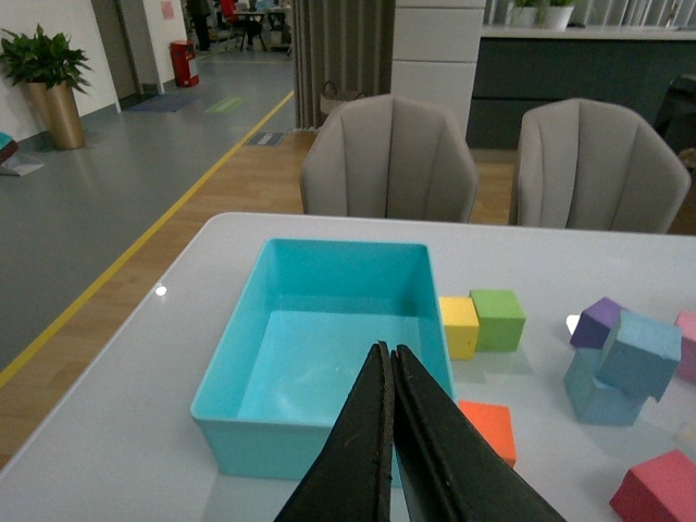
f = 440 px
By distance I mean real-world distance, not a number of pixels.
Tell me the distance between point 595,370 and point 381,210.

approx. 768 mm

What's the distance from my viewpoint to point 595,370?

approx. 472 mm

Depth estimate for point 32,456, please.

approx. 457 mm

